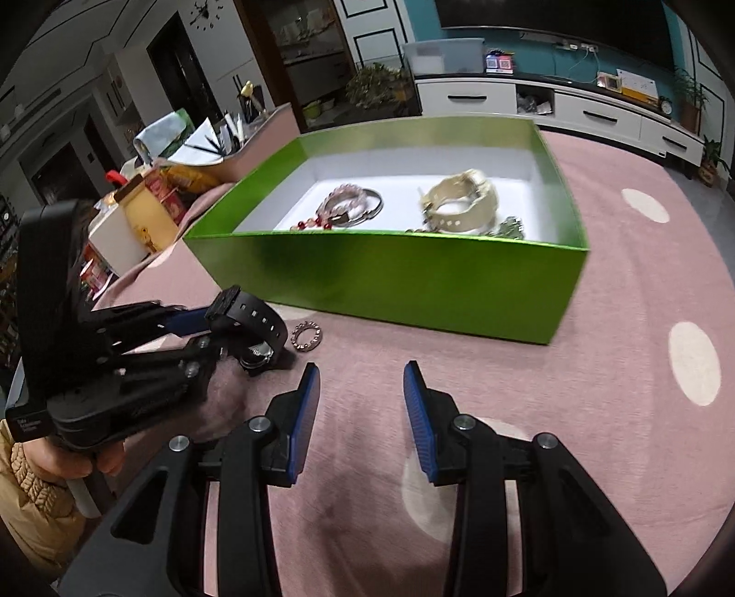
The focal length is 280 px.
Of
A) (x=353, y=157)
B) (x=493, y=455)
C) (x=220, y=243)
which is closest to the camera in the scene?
(x=493, y=455)

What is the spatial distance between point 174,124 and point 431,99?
1473 millimetres

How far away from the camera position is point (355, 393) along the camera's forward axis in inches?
6.22

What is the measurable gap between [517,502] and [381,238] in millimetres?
144

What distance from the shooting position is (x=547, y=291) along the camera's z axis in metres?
0.111

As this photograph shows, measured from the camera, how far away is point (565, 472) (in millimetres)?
51

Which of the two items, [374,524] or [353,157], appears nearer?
[374,524]

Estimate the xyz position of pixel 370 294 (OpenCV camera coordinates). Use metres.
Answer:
(0.004, -0.002, 0.164)

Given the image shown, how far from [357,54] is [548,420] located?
2307 millimetres

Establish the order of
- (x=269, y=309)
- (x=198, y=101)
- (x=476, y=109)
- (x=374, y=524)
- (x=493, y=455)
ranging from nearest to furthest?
(x=493, y=455)
(x=374, y=524)
(x=269, y=309)
(x=476, y=109)
(x=198, y=101)

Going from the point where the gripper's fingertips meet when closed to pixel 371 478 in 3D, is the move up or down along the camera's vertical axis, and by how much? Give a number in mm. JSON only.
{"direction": "down", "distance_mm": 55}

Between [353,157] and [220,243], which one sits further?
[353,157]

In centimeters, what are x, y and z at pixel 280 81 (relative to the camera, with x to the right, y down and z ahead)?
(-78.4, -204.6, 201.1)

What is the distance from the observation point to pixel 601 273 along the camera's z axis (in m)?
0.158

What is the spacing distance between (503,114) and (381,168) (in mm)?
1546

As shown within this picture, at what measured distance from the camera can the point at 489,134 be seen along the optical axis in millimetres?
229

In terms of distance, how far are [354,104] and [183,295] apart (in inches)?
76.04

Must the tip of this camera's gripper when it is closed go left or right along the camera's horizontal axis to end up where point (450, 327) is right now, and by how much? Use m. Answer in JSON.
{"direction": "right", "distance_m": 0.051}

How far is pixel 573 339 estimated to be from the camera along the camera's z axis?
0.451 feet

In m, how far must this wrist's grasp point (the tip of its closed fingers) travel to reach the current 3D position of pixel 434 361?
0.050

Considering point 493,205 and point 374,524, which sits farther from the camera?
point 493,205

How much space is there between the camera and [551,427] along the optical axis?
0.366 ft

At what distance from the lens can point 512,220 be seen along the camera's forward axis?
195 millimetres

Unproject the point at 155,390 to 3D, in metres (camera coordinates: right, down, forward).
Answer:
(-0.086, 0.038, 0.089)

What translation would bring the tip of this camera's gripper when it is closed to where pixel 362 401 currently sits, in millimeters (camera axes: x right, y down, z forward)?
(-2, 22, 25)

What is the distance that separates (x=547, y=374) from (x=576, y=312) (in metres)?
0.052

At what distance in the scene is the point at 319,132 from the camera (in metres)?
0.296
